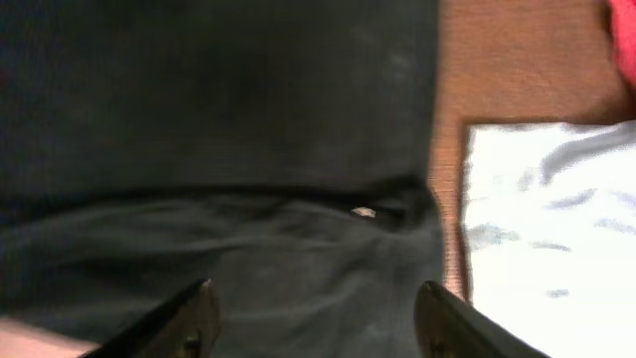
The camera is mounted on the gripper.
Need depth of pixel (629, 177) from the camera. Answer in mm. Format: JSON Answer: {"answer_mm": 147}
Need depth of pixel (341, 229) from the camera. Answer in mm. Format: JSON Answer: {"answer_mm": 179}
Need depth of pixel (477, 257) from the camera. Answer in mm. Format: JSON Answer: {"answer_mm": 163}
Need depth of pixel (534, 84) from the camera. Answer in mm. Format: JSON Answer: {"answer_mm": 158}
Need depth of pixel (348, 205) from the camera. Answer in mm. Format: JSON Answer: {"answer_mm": 177}
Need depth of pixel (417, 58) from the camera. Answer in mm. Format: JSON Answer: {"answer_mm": 166}
